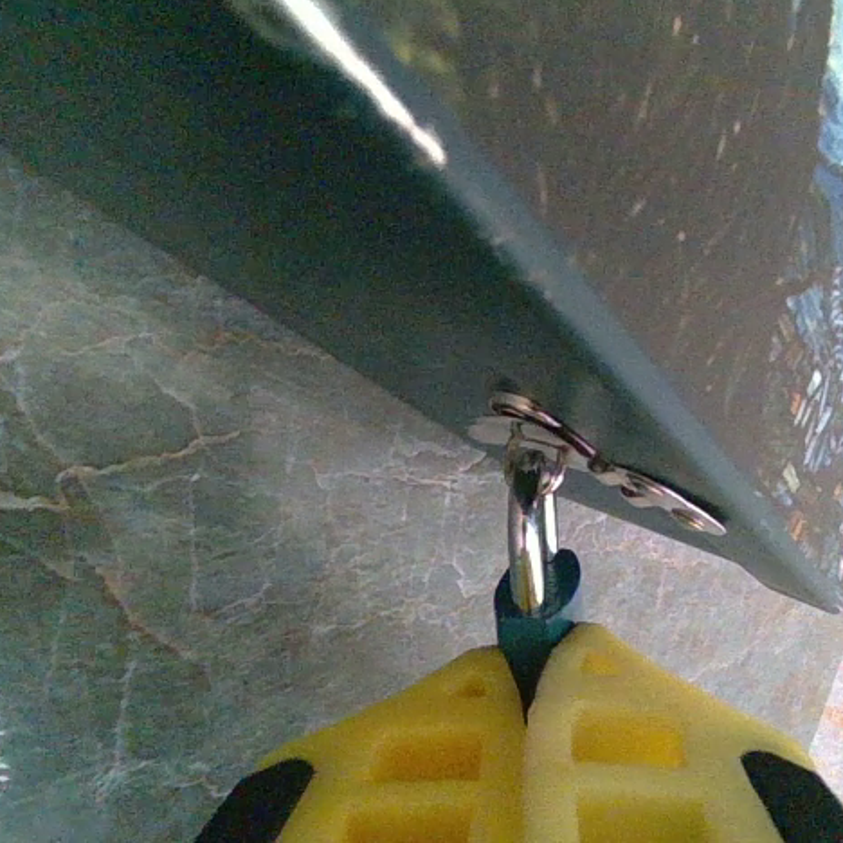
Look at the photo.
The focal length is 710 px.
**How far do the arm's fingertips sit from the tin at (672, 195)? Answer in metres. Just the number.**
0.065

